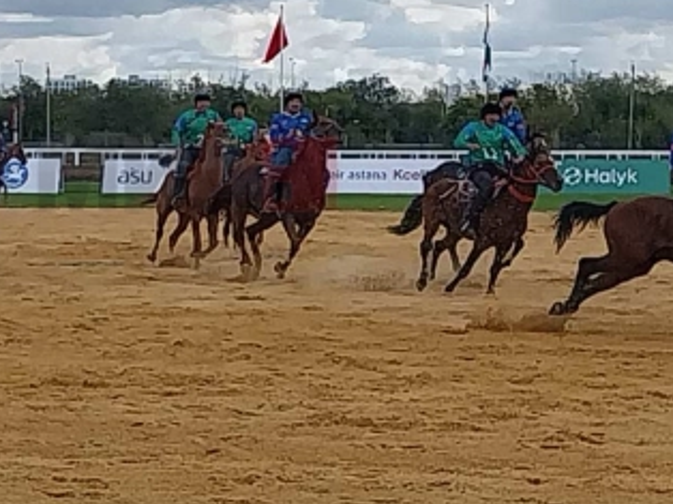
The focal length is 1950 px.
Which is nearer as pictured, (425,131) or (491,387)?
(491,387)

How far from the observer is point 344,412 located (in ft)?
43.6

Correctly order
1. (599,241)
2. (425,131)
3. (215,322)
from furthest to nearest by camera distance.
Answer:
(425,131) → (599,241) → (215,322)

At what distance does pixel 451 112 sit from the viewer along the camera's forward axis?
6623 centimetres

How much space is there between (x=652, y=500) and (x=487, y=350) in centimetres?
637

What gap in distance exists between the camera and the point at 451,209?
22.9 meters

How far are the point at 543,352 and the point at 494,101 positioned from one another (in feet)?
21.9

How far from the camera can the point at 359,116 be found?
2699 inches

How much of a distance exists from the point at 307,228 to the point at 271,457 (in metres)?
12.9

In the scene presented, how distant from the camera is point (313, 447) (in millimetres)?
11909

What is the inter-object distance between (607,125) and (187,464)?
5837cm

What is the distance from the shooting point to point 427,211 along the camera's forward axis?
2368 centimetres

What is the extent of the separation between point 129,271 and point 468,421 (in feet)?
41.9

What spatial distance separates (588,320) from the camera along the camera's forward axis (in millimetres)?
19523

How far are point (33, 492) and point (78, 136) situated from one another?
59906mm

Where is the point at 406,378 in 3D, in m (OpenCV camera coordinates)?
(0.53, 0.96, 15.01)

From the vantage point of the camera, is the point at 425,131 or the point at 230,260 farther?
the point at 425,131

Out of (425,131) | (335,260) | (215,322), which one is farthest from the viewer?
(425,131)

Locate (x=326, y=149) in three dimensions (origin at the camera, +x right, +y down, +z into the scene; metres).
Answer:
(-0.12, -1.24, 23.61)

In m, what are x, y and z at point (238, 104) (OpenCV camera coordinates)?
(-1.30, -1.97, 26.00)

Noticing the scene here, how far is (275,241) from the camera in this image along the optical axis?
31.5 m

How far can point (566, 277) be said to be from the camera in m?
24.8

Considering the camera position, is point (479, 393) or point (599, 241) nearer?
point (479, 393)
